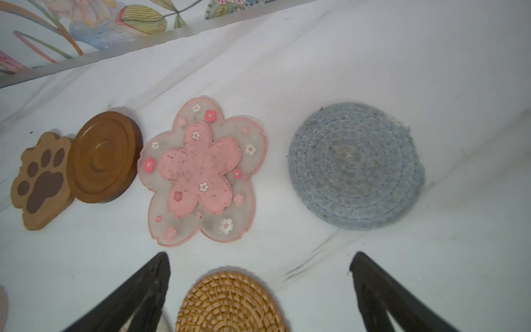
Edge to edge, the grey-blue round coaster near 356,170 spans 10.6 cm.
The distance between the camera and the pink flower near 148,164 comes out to 22.0 cm.
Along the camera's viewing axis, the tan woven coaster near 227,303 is 16.4 cm out.
